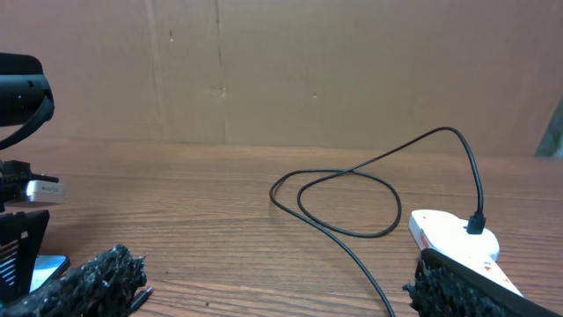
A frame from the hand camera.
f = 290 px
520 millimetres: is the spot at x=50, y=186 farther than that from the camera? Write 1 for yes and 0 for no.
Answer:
0
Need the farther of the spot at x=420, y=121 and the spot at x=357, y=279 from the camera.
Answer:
The spot at x=420, y=121
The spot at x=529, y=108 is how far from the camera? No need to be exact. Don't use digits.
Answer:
Five hundred fifty-four millimetres
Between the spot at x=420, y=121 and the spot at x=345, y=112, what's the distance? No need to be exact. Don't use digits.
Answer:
One hundred fifty-five millimetres
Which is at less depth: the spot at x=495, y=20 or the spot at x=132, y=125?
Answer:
The spot at x=495, y=20
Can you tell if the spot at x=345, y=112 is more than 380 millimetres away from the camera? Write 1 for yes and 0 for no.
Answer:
1
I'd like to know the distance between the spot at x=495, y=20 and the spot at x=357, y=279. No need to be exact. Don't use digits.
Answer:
Five hundred nine millimetres
